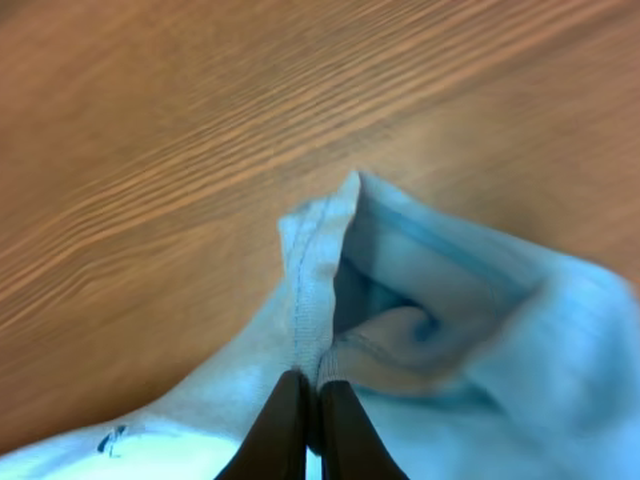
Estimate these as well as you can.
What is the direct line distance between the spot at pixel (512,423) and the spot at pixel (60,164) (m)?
0.27 meters.
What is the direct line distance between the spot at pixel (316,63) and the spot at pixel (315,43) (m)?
0.01 meters.
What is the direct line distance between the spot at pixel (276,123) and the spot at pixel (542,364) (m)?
0.17 meters.
